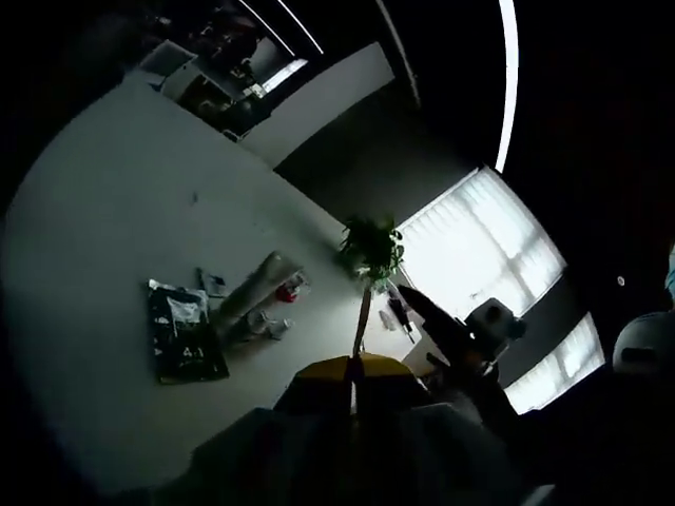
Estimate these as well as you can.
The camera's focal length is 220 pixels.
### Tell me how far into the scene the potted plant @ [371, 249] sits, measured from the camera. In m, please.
approx. 1.12 m

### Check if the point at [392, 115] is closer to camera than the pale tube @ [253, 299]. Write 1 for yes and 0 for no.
0

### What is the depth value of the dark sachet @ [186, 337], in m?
approx. 0.25 m

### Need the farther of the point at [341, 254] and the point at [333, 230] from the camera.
the point at [333, 230]

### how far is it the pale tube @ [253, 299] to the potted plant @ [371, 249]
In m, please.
approx. 0.86 m

